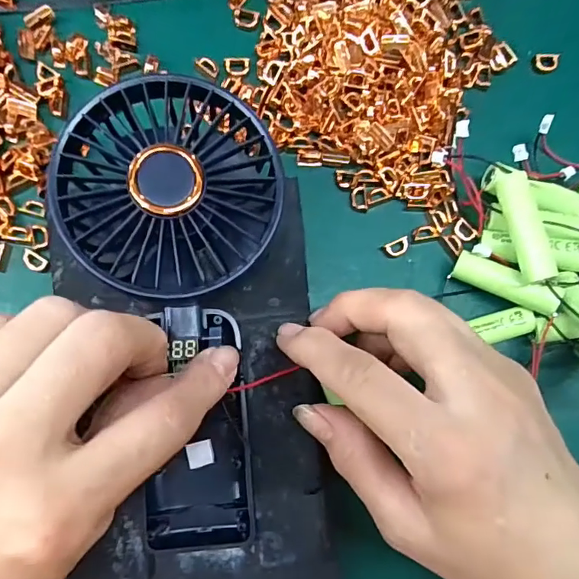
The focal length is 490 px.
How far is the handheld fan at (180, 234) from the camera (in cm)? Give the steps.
Endpoints: (85, 105), (248, 272)
Real span ~ 9.8 cm
Span in pixels = sqrt((248 - 85)**2 + (272 - 105)**2) = 233 px
Depth = focal length * real span / span in pixels = 490 * 9.8 / 233 = 20.6 cm
